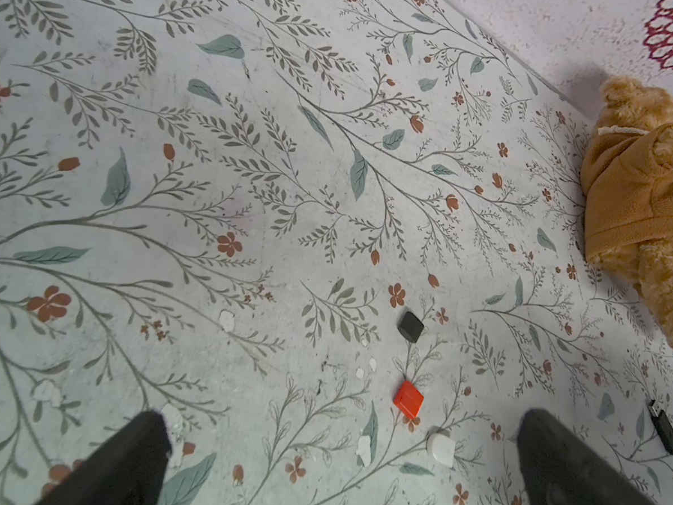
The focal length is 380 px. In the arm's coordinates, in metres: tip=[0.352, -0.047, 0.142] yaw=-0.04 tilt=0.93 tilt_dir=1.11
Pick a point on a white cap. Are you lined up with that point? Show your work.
White cap: at (441, 448)
Where the gripper would land if it went straight down: (230, 393)
Error right in the picture ~ 0.148 m
Error up in the picture ~ -0.038 m
Picture right, in the arm's axes = (cos(yaw), sin(yaw)) = (cos(-0.04), sin(-0.04)) = (0.999, -0.040)
Picture up, in the arm's axes = (-sin(yaw), cos(yaw)) = (0.040, 0.999)
Move = error right * picture right + error up * picture up = 0.148 * (0.999, -0.040) + (-0.038) * (0.040, 0.999) = (0.146, -0.044) m
Goal = tip + move = (0.352, -0.047) + (0.146, -0.044) = (0.498, -0.091) m
Length of the move = sqrt(0.146**2 + (-0.044)**2) = 0.152 m
Lined up (within 0.02 m)? 0.152 >= 0.02, so no
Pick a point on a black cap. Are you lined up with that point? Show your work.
Black cap: at (411, 326)
Where the gripper would land if it went straight down: (230, 393)
Error right in the picture ~ 0.126 m
Error up in the picture ~ 0.039 m
Picture right, in the arm's axes = (cos(yaw), sin(yaw)) = (cos(-0.04), sin(-0.04)) = (0.999, -0.040)
Picture up, in the arm's axes = (-sin(yaw), cos(yaw)) = (0.040, 0.999)
Move = error right * picture right + error up * picture up = 0.126 * (0.999, -0.040) + 0.039 * (0.040, 0.999) = (0.127, 0.034) m
Goal = tip + move = (0.352, -0.047) + (0.127, 0.034) = (0.479, -0.013) m
Length of the move = sqrt(0.127**2 + 0.034**2) = 0.131 m
Lined up (within 0.02 m)? 0.131 >= 0.02, so no
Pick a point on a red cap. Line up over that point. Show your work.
Red cap: at (408, 399)
Where the gripper would land if it went straight down: (230, 393)
Error right in the picture ~ 0.119 m
Error up in the picture ~ -0.007 m
Picture right, in the arm's axes = (cos(yaw), sin(yaw)) = (cos(-0.04), sin(-0.04)) = (0.999, -0.040)
Picture up, in the arm's axes = (-sin(yaw), cos(yaw)) = (0.040, 0.999)
Move = error right * picture right + error up * picture up = 0.119 * (0.999, -0.040) + (-0.007) * (0.040, 0.999) = (0.119, -0.012) m
Goal = tip + move = (0.352, -0.047) + (0.119, -0.012) = (0.471, -0.059) m
Length of the move = sqrt(0.119**2 + (-0.012)**2) = 0.120 m
Lined up to begin with (within 0.02 m)? 0.120 >= 0.02, so no
